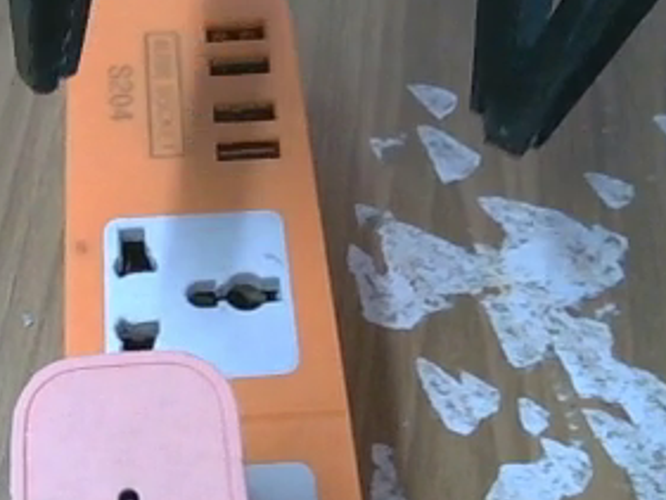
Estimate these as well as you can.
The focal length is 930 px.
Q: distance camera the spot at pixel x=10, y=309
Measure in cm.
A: Somewhere near 19.3 cm.
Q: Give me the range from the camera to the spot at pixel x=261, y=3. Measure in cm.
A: 20.3 cm or so.
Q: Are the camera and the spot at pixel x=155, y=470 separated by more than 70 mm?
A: Yes
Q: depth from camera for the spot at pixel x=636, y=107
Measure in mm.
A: Looks like 244 mm.
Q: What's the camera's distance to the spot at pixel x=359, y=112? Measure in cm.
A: Roughly 23.3 cm from the viewpoint.
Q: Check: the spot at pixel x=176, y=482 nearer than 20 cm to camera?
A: Yes
